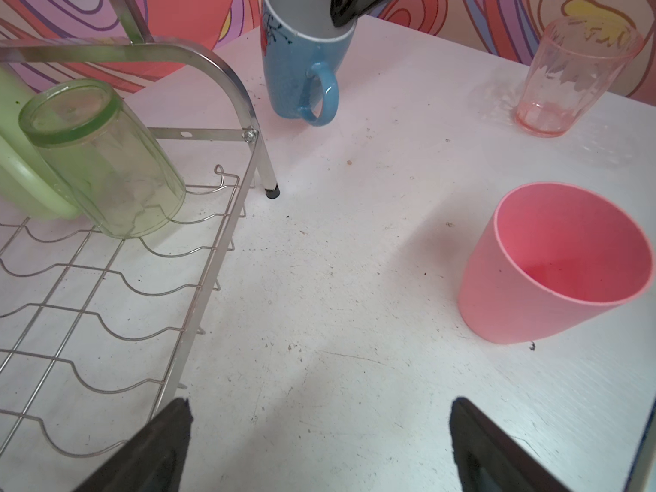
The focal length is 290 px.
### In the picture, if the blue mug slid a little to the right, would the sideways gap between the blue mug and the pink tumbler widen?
no

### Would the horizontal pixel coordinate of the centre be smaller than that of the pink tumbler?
yes

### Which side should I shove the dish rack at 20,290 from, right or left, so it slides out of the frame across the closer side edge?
right

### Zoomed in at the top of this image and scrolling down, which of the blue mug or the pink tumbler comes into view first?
the blue mug

